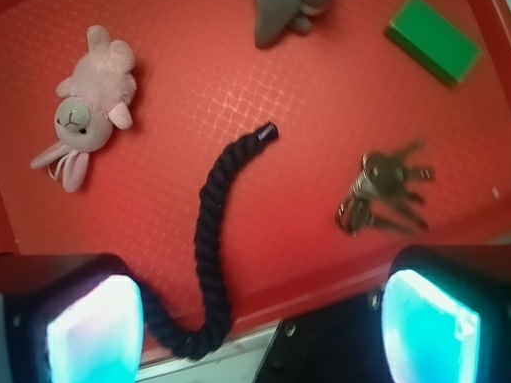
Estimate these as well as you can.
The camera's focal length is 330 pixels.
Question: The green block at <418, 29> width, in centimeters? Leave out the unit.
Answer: 3.4

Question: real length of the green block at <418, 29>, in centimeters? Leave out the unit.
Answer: 6.3

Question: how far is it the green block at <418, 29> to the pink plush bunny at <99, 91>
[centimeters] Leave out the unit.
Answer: 22.0

